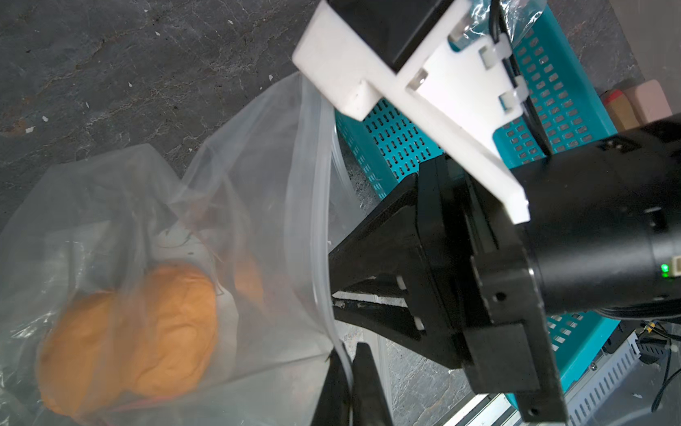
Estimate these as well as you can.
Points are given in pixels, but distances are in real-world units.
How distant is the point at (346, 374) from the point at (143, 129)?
29.9 cm
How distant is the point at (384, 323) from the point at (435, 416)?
26.4 cm
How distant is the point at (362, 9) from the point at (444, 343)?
11.6 cm
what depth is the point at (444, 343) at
11.0 cm
